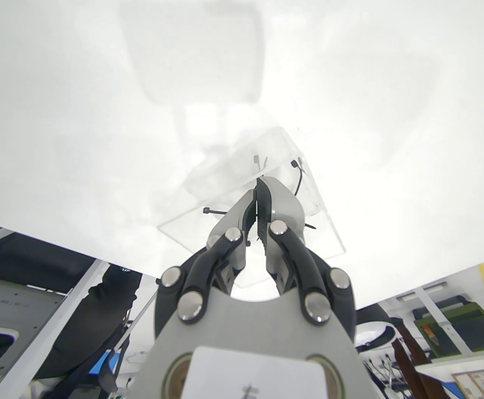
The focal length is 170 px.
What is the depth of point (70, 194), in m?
0.136
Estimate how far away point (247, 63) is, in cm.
9.3
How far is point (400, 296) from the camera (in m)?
1.715
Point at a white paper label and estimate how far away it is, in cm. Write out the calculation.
Location: (217, 373)
Opposite edges: (188, 372), (324, 372)
Span in the image = 324 - 188 = 136 px
Physical span ~ 3.5 cm
Depth = focal length * physical span / span in the image = 170 * 3.5 / 136 = 4.4 cm
